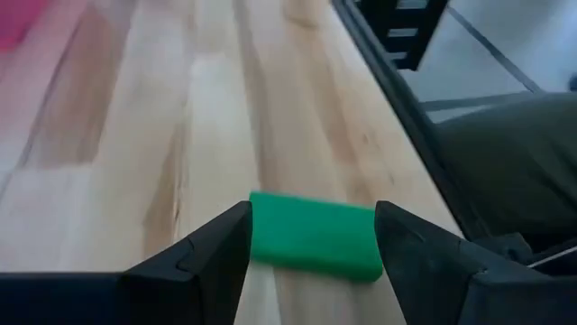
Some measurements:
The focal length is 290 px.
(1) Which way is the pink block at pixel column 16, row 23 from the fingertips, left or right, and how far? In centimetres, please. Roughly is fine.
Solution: 22 centimeters left
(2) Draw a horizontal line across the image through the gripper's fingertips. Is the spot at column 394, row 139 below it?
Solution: no
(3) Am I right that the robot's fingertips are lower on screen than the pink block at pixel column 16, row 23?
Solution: yes
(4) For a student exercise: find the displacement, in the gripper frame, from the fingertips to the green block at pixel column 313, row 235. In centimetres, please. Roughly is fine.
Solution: 0 centimeters left; 2 centimeters down; 1 centimeter forward
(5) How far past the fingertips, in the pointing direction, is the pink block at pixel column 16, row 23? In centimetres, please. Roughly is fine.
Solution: 15 centimeters
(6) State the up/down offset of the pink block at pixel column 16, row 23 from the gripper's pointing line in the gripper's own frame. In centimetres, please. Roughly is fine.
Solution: 8 centimeters up
